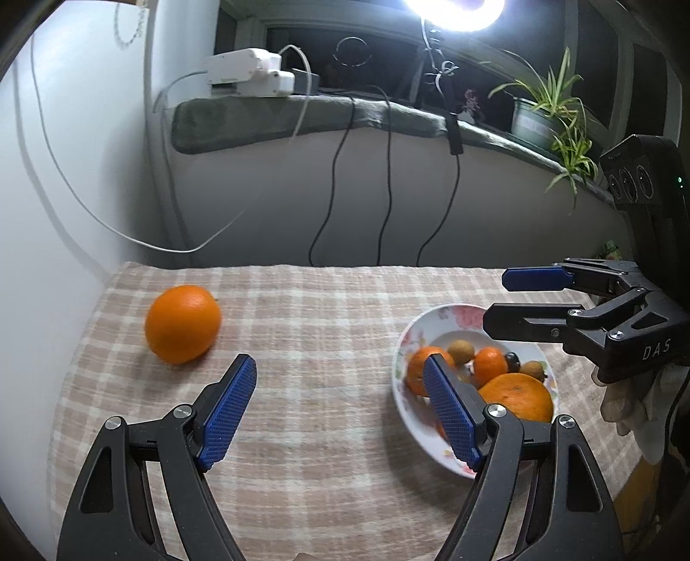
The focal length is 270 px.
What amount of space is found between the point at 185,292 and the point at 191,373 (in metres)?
0.07

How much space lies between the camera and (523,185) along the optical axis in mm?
409

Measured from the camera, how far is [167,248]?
43.3 centimetres

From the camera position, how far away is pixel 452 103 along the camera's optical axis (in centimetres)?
32.5

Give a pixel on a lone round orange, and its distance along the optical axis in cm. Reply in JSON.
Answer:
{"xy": [182, 323], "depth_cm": 18.5}

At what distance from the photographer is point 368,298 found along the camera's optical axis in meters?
0.30

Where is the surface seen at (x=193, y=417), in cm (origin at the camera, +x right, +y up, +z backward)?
(-4.7, -4.2, -6.9)

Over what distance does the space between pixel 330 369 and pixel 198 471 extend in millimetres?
180

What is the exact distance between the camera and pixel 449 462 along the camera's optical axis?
0.464 feet

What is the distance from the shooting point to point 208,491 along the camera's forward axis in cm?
4.5

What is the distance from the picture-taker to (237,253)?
0.47 m

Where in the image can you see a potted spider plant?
[548, 112]

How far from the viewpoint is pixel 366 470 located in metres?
0.16

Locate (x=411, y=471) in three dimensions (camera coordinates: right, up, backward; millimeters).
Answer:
(54, -140, -161)

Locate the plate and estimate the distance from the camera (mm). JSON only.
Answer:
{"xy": [403, 371], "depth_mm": 200}

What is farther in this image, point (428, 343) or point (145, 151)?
point (145, 151)

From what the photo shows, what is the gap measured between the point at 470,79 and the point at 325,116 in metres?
1.00

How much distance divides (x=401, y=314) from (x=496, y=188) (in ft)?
1.11

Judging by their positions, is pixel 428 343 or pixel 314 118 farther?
pixel 314 118

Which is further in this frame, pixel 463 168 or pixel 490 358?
pixel 463 168
